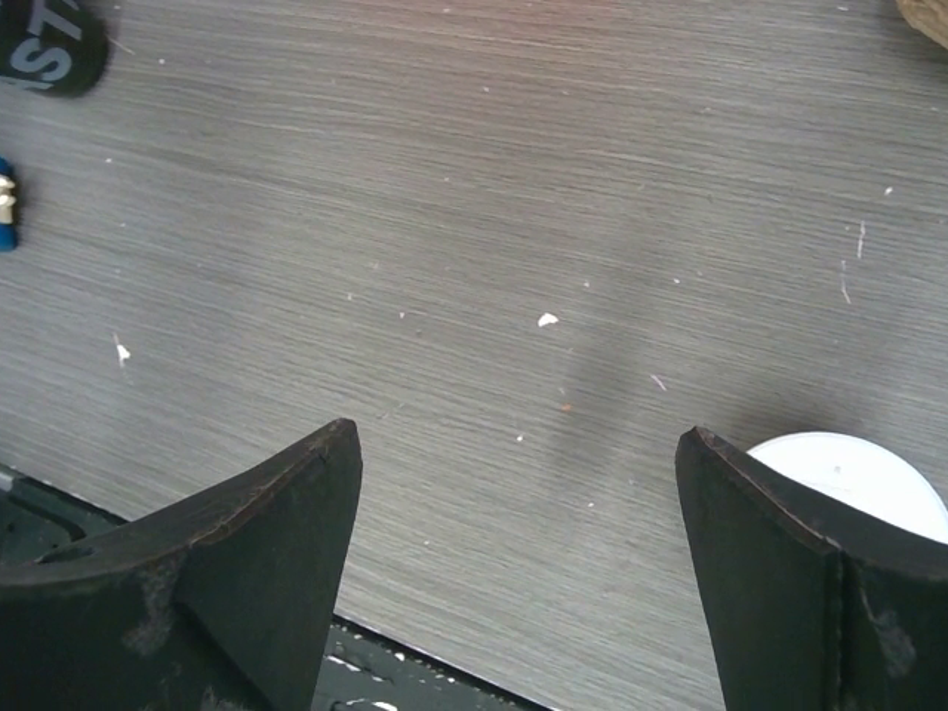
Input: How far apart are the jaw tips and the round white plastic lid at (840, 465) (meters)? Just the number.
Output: 0.164
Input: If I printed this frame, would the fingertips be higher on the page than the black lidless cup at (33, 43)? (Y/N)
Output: N.
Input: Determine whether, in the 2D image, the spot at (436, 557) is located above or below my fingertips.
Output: Below.
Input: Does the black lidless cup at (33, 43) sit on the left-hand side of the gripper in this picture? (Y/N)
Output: Y.
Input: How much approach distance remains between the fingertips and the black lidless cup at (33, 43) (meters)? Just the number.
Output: 0.302
